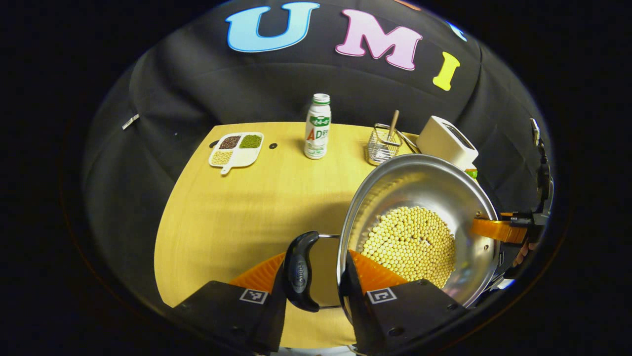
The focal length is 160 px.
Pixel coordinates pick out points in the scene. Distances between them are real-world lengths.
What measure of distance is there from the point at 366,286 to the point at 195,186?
1.493 feet

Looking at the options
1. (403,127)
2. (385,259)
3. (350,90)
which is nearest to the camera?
(385,259)

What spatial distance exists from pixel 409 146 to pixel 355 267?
1.939 ft

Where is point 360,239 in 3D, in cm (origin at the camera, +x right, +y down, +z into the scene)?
(5.3, 7.7, 17.0)

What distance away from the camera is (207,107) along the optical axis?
1.527 ft

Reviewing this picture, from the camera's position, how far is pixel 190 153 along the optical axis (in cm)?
61.8

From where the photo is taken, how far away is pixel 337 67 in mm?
451

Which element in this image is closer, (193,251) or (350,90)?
(193,251)

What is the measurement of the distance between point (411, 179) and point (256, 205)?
308mm

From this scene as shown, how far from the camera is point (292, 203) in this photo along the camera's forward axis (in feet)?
1.123

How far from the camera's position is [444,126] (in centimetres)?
37.0

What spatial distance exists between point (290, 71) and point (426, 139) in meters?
0.576

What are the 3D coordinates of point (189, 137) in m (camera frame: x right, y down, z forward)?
(-0.604, -0.236, 0.548)

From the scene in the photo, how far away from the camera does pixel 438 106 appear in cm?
50.0

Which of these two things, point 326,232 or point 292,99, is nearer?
point 326,232

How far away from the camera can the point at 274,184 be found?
0.375 m

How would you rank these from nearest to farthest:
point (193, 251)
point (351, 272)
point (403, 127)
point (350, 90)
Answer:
point (351, 272) < point (193, 251) < point (350, 90) < point (403, 127)

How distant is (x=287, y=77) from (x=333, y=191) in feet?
1.621

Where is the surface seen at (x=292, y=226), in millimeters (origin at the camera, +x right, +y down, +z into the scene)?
(-47, 104, 306)

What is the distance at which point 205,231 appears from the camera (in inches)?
10.69

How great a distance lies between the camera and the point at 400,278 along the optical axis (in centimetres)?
7.4

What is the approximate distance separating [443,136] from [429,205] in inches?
13.87

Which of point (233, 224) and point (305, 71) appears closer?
point (233, 224)
